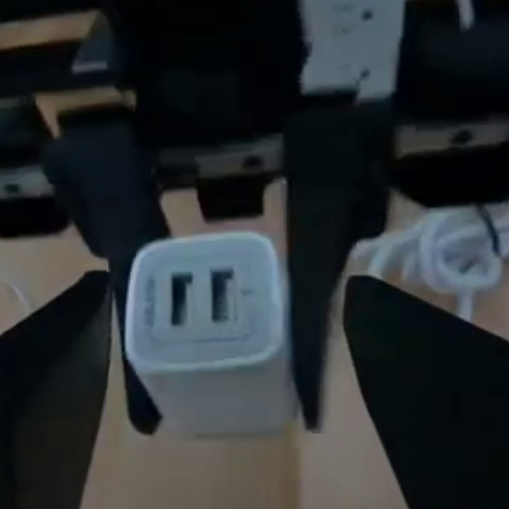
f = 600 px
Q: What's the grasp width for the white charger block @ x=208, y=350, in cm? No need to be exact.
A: Around 3 cm across.
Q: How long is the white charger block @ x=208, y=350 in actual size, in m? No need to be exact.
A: Best guess, 0.05 m.
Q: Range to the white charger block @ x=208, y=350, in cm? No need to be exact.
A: I'd say 12 cm.
